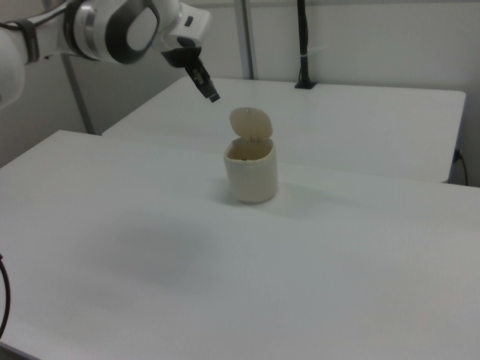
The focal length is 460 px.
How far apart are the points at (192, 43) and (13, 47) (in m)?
0.309
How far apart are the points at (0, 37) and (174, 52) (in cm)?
33.6
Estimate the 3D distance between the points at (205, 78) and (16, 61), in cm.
37.6
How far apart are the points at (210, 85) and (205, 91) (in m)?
0.017
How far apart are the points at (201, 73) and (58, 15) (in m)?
0.280
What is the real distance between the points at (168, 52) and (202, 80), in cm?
8.3
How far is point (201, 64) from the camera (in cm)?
90.2
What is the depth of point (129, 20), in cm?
69.4
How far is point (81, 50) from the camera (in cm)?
74.5
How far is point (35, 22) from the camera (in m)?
0.702
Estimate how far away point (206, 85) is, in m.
0.888
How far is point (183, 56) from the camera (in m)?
0.851
